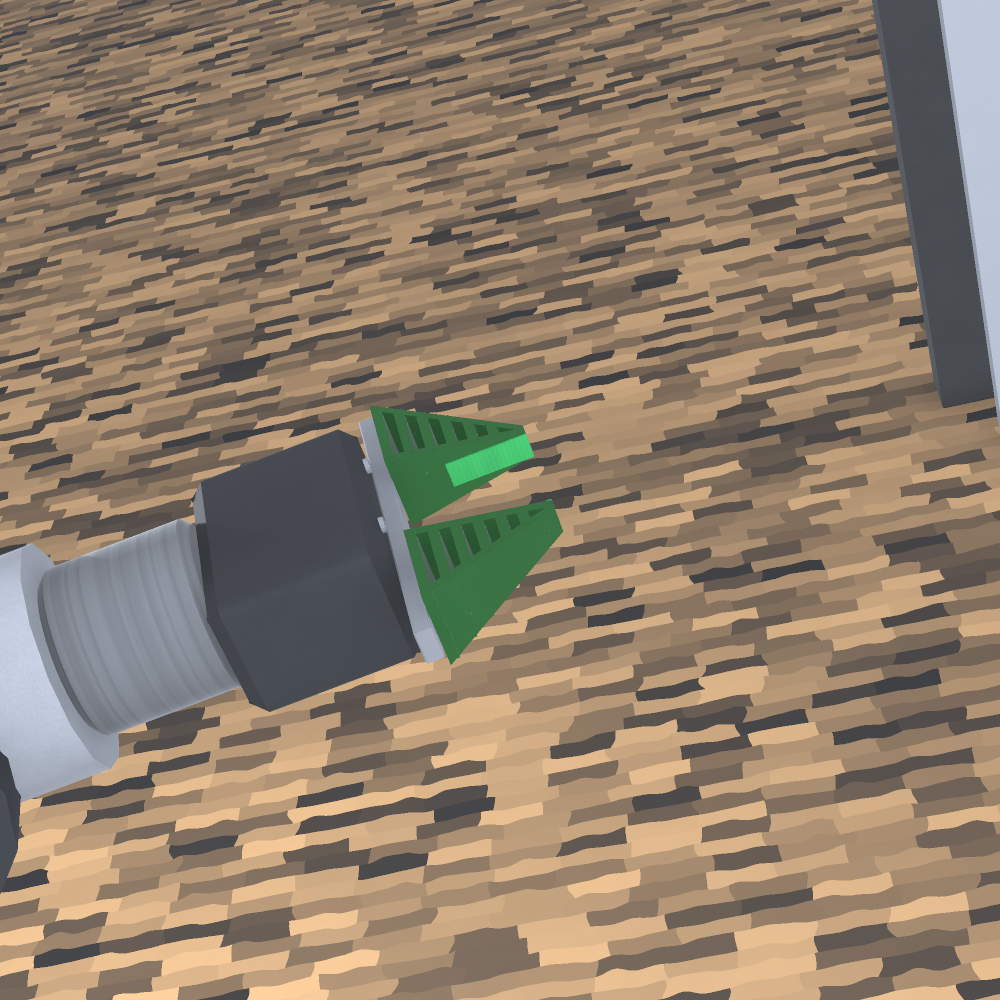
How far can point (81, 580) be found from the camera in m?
0.641

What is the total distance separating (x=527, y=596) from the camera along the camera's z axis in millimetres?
2430

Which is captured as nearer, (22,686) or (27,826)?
(22,686)

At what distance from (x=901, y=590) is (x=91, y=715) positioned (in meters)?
1.720

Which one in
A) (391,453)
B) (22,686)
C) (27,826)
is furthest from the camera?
(27,826)

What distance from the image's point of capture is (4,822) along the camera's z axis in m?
0.622

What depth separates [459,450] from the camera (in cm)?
67.0

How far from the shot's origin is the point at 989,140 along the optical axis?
2229 mm

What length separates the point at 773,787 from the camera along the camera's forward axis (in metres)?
2.069

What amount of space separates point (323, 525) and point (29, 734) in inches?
4.24

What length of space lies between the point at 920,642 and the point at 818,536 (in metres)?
0.234

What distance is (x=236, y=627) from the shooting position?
621 mm

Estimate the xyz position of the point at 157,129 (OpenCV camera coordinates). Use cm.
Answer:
(-64.0, -69.2, 391.6)

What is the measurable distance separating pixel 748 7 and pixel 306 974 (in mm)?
2210

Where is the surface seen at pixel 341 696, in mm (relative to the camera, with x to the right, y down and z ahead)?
(-179, 221, 2364)

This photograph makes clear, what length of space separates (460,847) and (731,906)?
0.991 ft

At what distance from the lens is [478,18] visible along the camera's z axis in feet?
13.008

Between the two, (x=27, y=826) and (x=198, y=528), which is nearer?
(x=198, y=528)

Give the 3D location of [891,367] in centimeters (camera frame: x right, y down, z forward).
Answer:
(49.1, -16.6, 262.9)

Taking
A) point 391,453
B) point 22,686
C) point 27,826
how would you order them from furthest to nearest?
point 27,826 > point 391,453 > point 22,686

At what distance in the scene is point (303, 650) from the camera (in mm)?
630

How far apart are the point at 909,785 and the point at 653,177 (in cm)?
144.2
